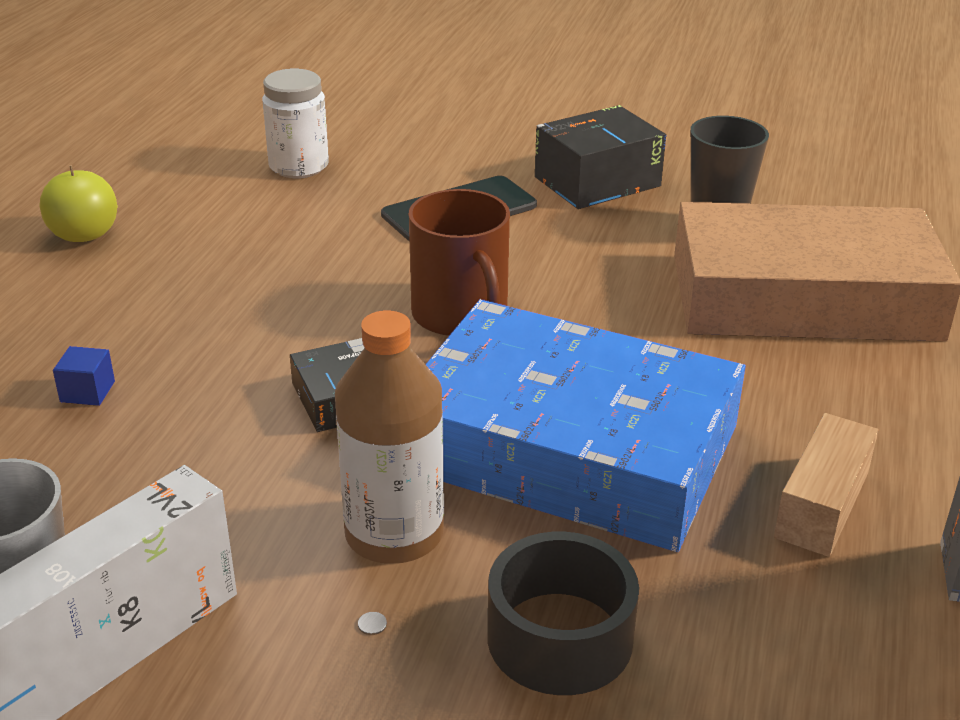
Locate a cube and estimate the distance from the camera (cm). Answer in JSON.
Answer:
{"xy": [84, 375], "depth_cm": 97.3}

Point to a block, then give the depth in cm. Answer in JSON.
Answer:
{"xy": [825, 484], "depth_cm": 85.6}

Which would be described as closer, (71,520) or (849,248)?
(71,520)

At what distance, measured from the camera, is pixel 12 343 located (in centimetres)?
105.9

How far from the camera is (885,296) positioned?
1.05 meters

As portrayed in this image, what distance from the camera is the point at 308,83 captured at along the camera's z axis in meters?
1.26

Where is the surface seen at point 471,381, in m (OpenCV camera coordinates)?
(-0.006, 0.016, 0.920)

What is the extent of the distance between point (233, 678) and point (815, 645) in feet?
1.18

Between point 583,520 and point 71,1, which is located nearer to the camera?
point 583,520

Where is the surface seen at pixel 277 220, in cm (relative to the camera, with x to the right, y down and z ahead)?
(-19.7, -13.6, 123.5)

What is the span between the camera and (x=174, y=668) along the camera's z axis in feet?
2.54

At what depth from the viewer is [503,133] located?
1.40 m

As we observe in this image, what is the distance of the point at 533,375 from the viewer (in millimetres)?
927

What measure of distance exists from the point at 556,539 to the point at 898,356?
1.342 ft

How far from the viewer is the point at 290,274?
1153 millimetres

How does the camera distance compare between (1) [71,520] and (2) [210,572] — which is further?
(1) [71,520]

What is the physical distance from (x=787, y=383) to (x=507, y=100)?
0.59 meters

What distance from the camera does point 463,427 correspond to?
0.88m

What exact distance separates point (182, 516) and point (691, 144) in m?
0.63
